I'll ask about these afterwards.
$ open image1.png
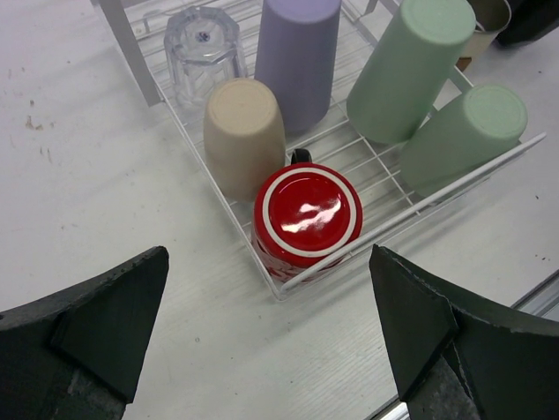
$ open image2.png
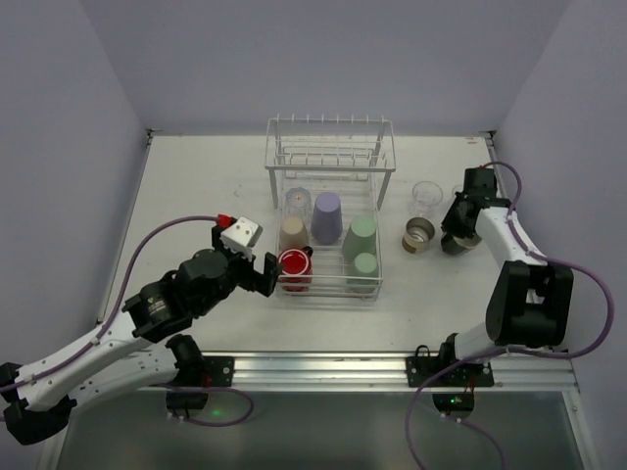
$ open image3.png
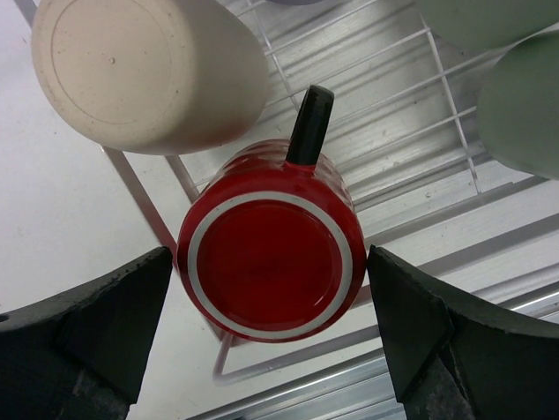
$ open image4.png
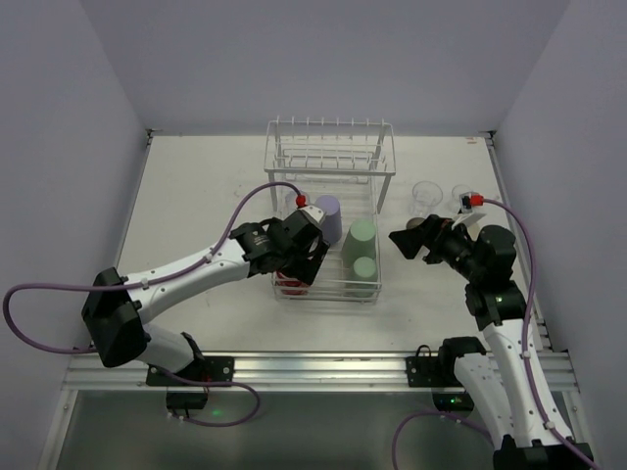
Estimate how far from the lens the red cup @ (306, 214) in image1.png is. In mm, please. 251 mm.
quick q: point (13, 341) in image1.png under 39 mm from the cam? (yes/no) No.
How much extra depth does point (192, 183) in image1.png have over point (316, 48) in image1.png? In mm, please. 121 mm.
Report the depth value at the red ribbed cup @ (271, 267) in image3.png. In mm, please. 141 mm.
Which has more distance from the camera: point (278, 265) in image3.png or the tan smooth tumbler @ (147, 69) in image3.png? Point (278, 265) in image3.png.
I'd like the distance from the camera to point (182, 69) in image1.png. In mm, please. 294 mm.
